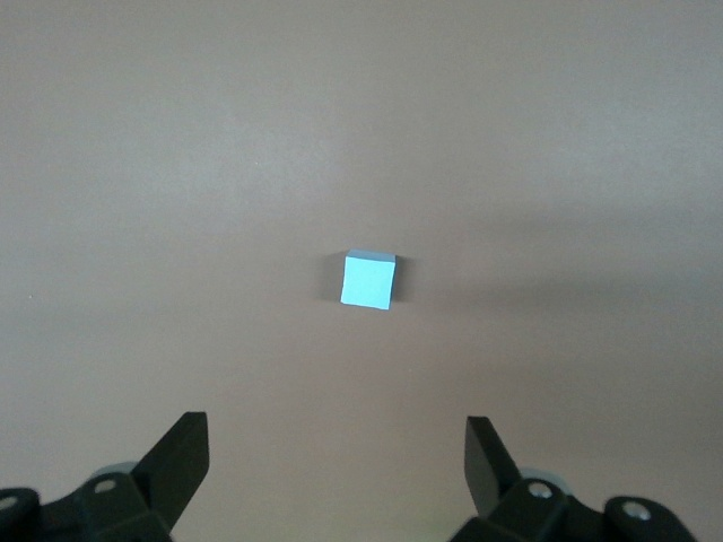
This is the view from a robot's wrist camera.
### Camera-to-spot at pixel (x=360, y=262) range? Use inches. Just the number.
20.4

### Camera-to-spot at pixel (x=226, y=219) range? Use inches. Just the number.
23.2

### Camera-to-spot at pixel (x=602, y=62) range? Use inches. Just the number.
20.9

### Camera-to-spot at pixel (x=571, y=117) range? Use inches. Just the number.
21.4

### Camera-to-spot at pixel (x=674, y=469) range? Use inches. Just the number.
24.1

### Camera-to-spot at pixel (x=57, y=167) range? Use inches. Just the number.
23.2

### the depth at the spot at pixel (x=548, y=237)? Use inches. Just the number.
22.5

